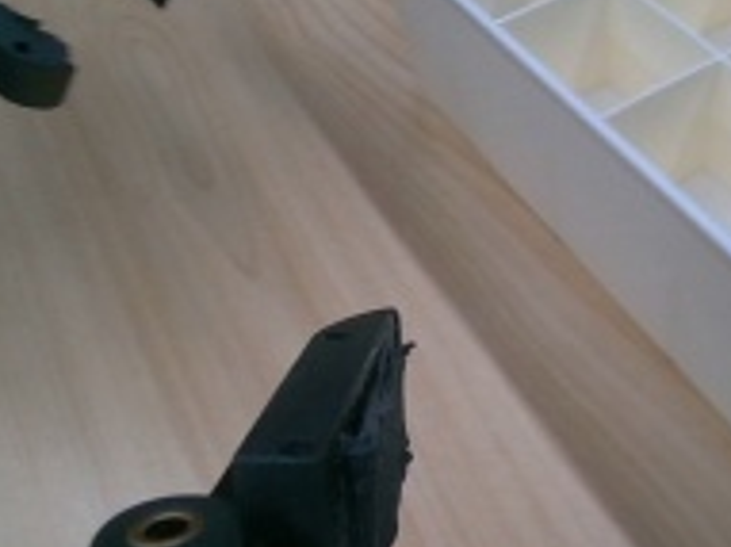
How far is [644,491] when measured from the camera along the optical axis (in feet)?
0.713

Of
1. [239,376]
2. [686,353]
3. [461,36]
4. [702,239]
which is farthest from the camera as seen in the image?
[239,376]

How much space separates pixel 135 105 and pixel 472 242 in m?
0.163

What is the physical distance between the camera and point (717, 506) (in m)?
0.210

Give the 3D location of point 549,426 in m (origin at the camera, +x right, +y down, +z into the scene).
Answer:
(0.054, 0.045, 0.236)

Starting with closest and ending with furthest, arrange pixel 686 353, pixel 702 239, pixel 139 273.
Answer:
pixel 702 239
pixel 686 353
pixel 139 273

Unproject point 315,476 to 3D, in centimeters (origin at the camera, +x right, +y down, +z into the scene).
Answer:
(-0.4, 1.6, 6.8)

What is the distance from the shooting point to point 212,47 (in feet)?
1.250

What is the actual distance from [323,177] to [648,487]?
166mm

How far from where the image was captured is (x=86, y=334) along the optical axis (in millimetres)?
296

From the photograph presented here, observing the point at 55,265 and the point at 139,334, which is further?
the point at 55,265

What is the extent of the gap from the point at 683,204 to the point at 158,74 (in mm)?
262

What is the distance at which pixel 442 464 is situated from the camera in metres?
0.237

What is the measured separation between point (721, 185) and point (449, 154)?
3.91 inches

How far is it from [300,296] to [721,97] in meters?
0.151

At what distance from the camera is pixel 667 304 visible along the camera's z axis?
0.213m

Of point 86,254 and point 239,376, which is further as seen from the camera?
point 86,254

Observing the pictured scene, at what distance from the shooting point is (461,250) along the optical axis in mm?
283

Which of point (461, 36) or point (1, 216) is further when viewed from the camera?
point (1, 216)

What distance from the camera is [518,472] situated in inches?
9.06

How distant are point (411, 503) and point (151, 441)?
0.084m

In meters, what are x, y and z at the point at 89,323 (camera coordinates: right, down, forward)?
(-0.089, 0.017, 0.299)

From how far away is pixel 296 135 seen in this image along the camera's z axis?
0.335m
